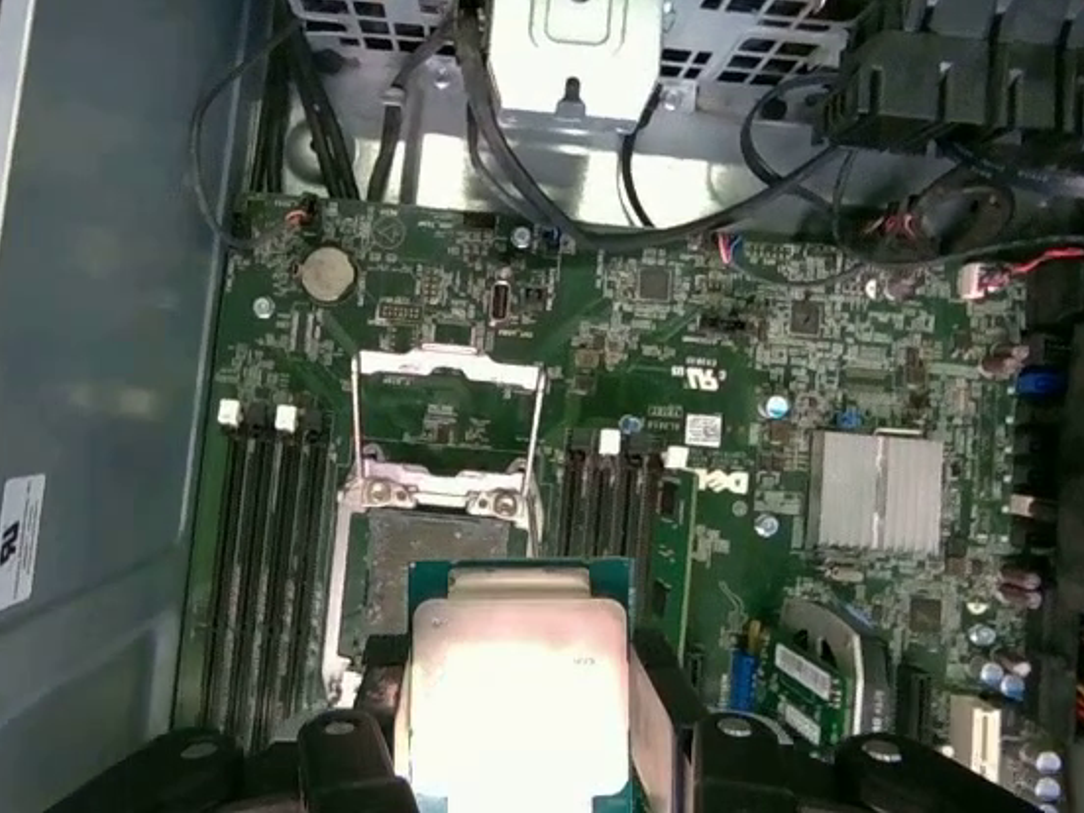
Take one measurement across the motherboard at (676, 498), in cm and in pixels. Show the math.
True size ≈ 30.1 cm
Edge pixels: (200, 466), (1009, 521)
Apparent size = √((1009 - 200)² + (521 - 466)²) = 811 px
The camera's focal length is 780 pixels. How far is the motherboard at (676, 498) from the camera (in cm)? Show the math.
Depth = focal length × true size / apparent size = 780 × 30.1 / 811 = 28.9 cm
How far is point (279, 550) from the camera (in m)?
0.285
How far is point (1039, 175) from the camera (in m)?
0.216
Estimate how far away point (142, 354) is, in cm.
23.6
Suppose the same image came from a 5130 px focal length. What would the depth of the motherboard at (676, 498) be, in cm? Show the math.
Depth = focal length × true size / apparent size = 5130 × 30.1 / 811 = 190.4 cm
